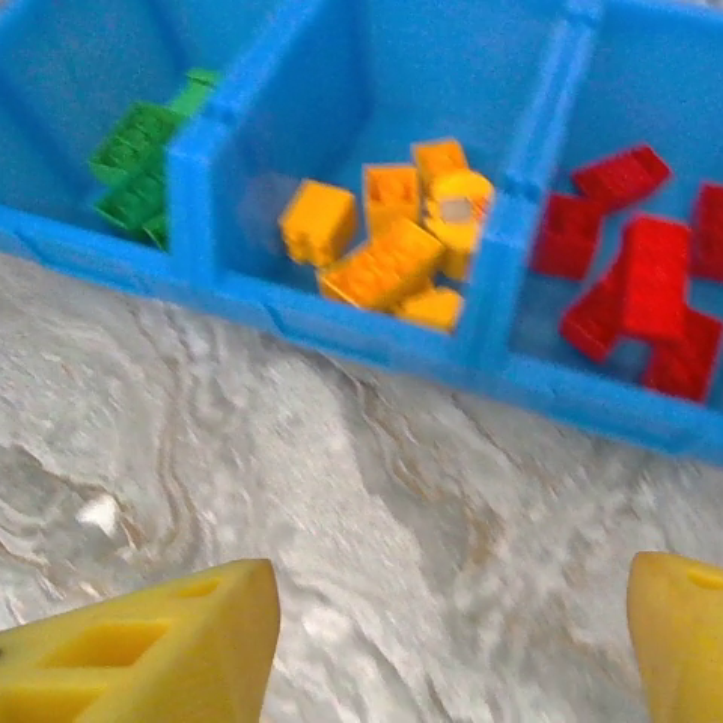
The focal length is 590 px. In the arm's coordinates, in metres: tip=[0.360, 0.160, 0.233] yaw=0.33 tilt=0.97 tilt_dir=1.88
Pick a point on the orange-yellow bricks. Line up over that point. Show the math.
Orange-yellow bricks: pixel (393, 226)
Going straight down, the gripper lands at: (443, 665)
Error right in the image ≈ -0.026 m
Error up in the image ≈ 0.223 m
Image right, in the arm's axes = (cos(yaw), sin(yaw)) = (cos(0.33), sin(0.33)) = (0.946, 0.324)
Image up, in the arm's axes = (-sin(yaw), cos(yaw)) = (-0.324, 0.946)
Move = error right × image right + error up × image up = -0.026 × (0.946, 0.324) + 0.223 × (-0.324, 0.946) = (-0.097, 0.203) m
Target = tip + move = (0.360, 0.160) + (-0.097, 0.203) = (0.263, 0.363) m
Distance to move = √((-0.097)² + 0.203²) = 0.225 m
Already lined up (within 0.02 m)? 0.225 ≥ 0.02, so no
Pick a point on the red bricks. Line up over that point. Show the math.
Red bricks: pixel (649, 286)
Going straight down, the gripper lands at: (443, 665)
Error right in the image ≈ 0.107 m
Error up in the image ≈ 0.167 m
Image right, in the arm's axes = (cos(yaw), sin(yaw)) = (cos(0.33), sin(0.33)) = (0.946, 0.324)
Image up, in the arm's axes = (-sin(yaw), cos(yaw)) = (-0.324, 0.946)
Move = error right × image right + error up × image up = 0.107 × (0.946, 0.324) + 0.167 × (-0.324, 0.946) = (0.047, 0.193) m
Target = tip + move = (0.360, 0.160) + (0.047, 0.193) = (0.407, 0.353) m
Distance to move = √(0.047² + 0.193²) = 0.199 m
Already lined up (within 0.02 m)? 0.199 ≥ 0.02, so no
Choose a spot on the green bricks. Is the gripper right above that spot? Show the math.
Green bricks: pixel (142, 158)
Going straight down, the gripper lands at: (443, 665)
Error right in the image ≈ -0.195 m
Error up in the image ≈ 0.297 m
Image right, in the arm's axes = (cos(yaw), sin(yaw)) = (cos(0.33), sin(0.33)) = (0.946, 0.324)
Image up, in the arm's axes = (-sin(yaw), cos(yaw)) = (-0.324, 0.946)
Move = error right × image right + error up × image up = -0.195 × (0.946, 0.324) + 0.297 × (-0.324, 0.946) = (-0.281, 0.218) m
Target = tip + move = (0.360, 0.160) + (-0.281, 0.218) = (0.079, 0.378) m
Distance to move = √((-0.281)² + 0.218²) = 0.356 m
Lined up (within 0.02 m)? 0.356 ≥ 0.02, so no
